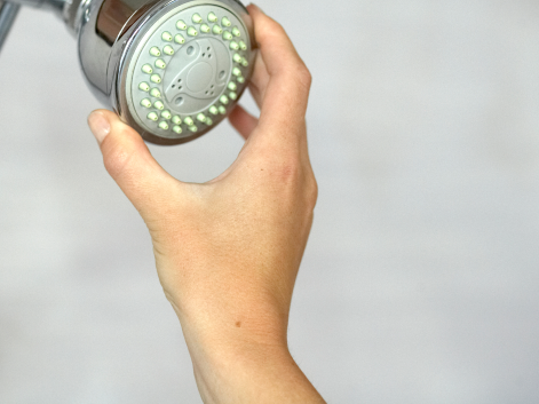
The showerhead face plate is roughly 3 inches across.
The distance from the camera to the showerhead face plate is 19 inches.
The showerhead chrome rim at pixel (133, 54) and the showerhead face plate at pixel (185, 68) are 1 inch apart.
